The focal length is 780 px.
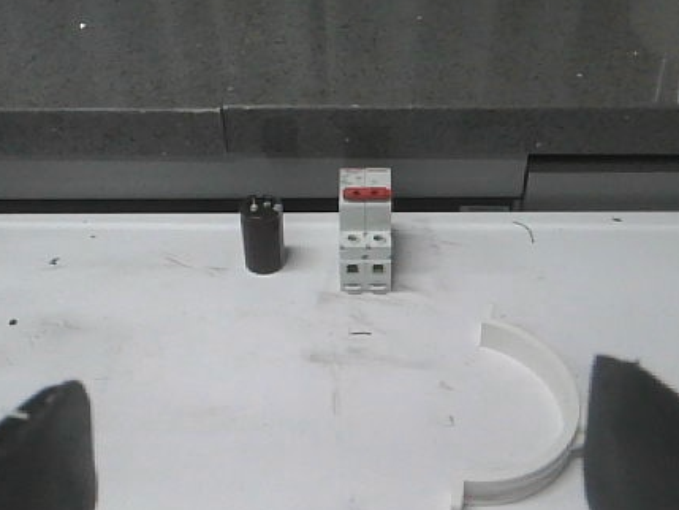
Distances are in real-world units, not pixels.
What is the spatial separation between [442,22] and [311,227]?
220mm

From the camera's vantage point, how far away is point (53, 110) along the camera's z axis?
21.92 inches

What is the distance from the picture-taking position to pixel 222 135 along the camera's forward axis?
56.5cm

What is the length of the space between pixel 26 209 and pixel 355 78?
28.4cm

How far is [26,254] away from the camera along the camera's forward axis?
1.906ft

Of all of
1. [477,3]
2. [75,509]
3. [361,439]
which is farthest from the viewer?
[477,3]

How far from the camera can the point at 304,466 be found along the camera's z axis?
1.421 feet

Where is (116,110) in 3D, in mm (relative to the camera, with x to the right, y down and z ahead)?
(-160, -104, 555)

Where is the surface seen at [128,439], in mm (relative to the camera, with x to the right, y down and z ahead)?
(-120, 105, 449)

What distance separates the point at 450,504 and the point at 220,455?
0.419ft

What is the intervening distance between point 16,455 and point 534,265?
1.648ft

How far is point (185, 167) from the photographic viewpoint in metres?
0.60

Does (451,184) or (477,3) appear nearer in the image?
(451,184)

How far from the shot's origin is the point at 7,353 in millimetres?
502

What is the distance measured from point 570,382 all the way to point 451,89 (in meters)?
0.23

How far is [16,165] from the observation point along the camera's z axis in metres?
0.60

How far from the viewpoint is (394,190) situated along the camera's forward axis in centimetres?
61.4

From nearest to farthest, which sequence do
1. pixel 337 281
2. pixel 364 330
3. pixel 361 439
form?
pixel 361 439, pixel 364 330, pixel 337 281

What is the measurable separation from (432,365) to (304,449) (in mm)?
99

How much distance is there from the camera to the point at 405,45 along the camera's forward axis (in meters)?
0.63

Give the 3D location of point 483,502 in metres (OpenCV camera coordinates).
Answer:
(0.075, 0.128, 0.413)

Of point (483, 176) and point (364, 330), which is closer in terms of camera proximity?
point (364, 330)

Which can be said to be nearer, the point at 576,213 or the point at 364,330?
the point at 364,330
